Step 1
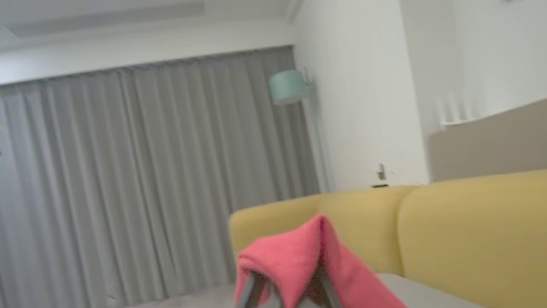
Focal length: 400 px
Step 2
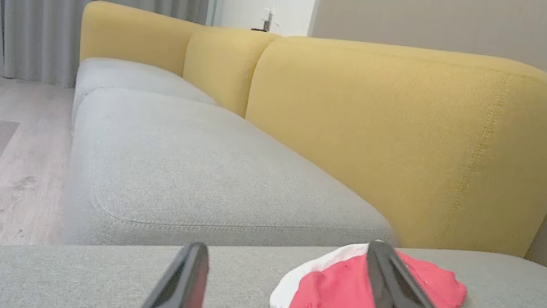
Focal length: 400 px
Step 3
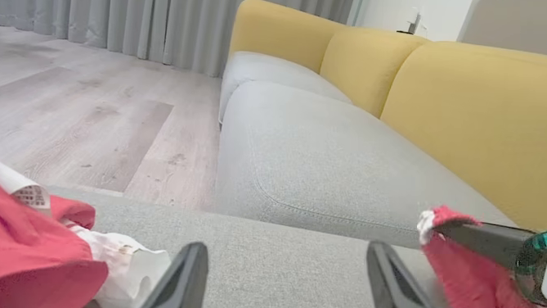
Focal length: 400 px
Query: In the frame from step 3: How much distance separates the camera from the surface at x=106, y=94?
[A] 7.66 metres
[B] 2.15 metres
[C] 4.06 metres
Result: B
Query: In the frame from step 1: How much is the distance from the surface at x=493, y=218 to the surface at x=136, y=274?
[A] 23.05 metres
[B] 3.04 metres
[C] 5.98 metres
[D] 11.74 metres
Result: B
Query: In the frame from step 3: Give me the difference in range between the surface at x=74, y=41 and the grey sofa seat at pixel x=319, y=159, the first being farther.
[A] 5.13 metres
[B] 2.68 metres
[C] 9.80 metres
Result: B
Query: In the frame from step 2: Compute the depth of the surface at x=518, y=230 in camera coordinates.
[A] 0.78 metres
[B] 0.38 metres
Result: A
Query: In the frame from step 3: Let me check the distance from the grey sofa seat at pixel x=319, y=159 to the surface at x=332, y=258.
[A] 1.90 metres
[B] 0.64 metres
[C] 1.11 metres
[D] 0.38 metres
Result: D
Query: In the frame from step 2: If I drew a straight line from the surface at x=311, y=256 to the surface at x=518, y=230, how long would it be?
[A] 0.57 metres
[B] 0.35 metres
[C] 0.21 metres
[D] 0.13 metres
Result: A
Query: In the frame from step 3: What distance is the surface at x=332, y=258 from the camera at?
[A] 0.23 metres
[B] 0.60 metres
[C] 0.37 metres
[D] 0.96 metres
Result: C
